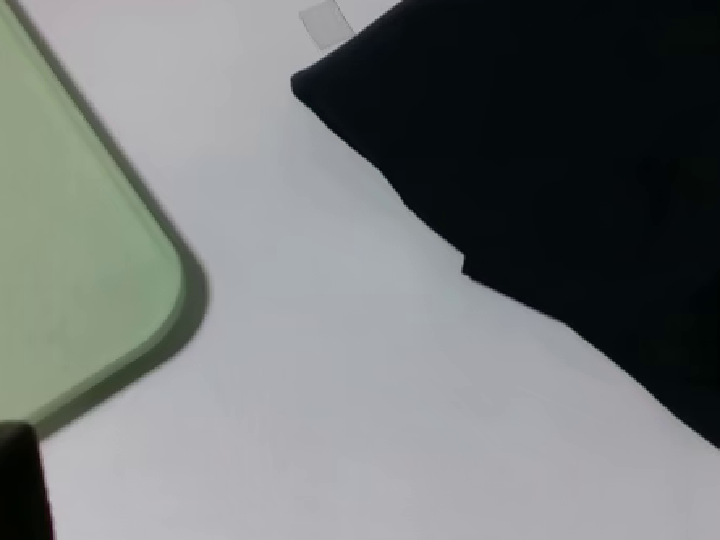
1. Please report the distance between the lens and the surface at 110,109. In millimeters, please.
470 mm
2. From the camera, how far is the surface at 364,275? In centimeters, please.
40.9 cm
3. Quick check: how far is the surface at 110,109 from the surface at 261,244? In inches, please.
4.3 in
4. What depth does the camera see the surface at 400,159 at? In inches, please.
16.6 in
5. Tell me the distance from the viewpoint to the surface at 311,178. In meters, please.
0.436 m
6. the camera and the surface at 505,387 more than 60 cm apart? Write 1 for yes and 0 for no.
0
